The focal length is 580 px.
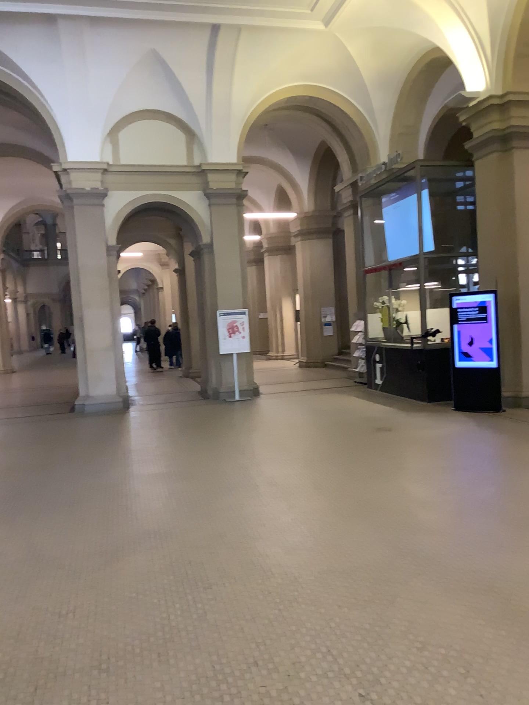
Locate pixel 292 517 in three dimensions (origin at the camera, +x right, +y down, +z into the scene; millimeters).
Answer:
(224, 1352, 4559)

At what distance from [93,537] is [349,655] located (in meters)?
2.37

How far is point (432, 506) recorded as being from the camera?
457 centimetres

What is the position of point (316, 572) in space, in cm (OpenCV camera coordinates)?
(33, 140, 358)

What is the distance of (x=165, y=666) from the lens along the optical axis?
271 centimetres

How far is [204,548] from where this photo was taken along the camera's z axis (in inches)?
160

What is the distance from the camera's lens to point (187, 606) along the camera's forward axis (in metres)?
3.26

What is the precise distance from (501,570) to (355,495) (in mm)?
1599

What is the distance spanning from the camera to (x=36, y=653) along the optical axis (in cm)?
288

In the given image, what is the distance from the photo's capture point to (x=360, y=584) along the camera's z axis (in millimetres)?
3396

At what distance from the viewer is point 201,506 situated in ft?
16.2

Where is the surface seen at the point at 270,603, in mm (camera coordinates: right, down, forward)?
(37, 1435, 3240)

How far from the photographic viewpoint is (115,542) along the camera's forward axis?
168 inches

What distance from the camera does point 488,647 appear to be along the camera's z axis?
8.85ft
